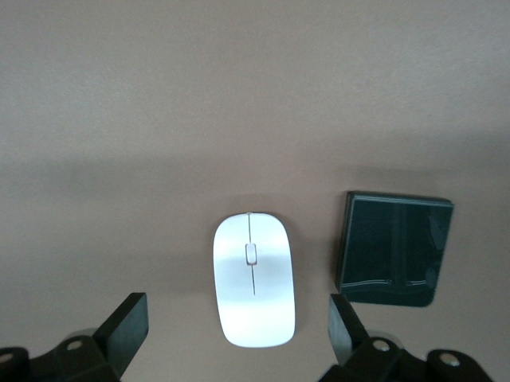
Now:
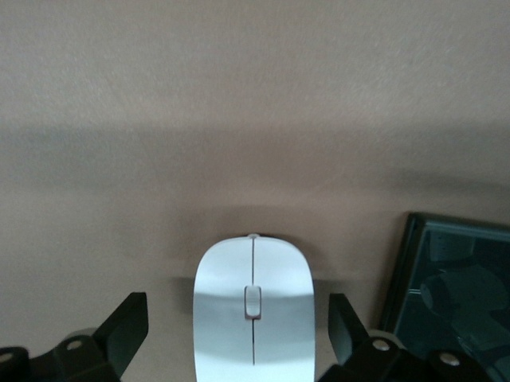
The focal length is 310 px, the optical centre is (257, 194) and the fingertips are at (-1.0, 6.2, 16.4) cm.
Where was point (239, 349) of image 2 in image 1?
[244, 285]
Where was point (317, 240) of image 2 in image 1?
[290, 213]
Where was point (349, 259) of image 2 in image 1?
[312, 225]
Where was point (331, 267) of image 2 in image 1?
[300, 231]
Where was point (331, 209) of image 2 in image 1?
[297, 193]
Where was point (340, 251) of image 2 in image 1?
[306, 220]
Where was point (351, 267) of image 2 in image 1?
[314, 230]
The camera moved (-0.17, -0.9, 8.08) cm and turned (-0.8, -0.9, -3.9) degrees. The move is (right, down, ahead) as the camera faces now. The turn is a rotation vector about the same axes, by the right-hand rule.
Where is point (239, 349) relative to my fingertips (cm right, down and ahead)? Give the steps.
Same point in image 1: (244, 285)
Lens distortion: small
Corrected for the turn = (244, 285) rotated by (0.8, 0.9, 3.9) degrees = (243, 279)
Shift in y = 279 - 349 = -70 px
Pixels from centre = 279 - 194 = 85 px
Depth = (focal length * move down - pixels from centre * move ahead) / shift = (310 * (-0.9) - 85 * 8.08) / (-70) = (-279 - 686.8) / (-70) = -965.8 / (-70) = 13.8 cm
Right of the camera = (x - centre x) * depth / focal length = (239 - 257) * 13.8 / 310 = -0.8 cm
Down from the camera = (y - centre y) * depth / focal length = (349 - 194) * 13.8 / 310 = 6.9 cm
Offset = (right, down, depth) - fingertips = (-0.8, 6.9, 13.8) - (-1.0, 6.2, 16.4) = (0.2, 0.7, -2.6) cm
Between the fingers? maybe
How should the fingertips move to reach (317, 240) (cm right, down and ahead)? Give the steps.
Same point in image 1: (290, 213)
Lens distortion: small
Corrected for the turn = (290, 213) rotated by (0.8, 0.9, 3.9) degrees = (294, 211)
Shift in y = 211 - 240 = -29 px
Pixels from centre = 211 - 194 = 17 px
Depth = (focal length * move down - pixels from centre * move ahead) / shift = (310 * (-0.9) - 17 * 8.08) / (-29) = (-279 - 137.36) / (-29) = -416.36 / (-29) = 14.4 cm
Right of the camera = (x - centre x) * depth / focal length = (317 - 257) * 14.4 / 310 = 2.8 cm
Down from the camera = (y - centre y) * depth / focal length = (240 - 194) * 14.4 / 310 = 2.1 cm
Offset = (right, down, depth) - fingertips = (2.8, 2.1, 14.4) - (-1.0, 6.2, 16.4) = (3.8, -4.1, -2.0) cm
Between the fingers? no
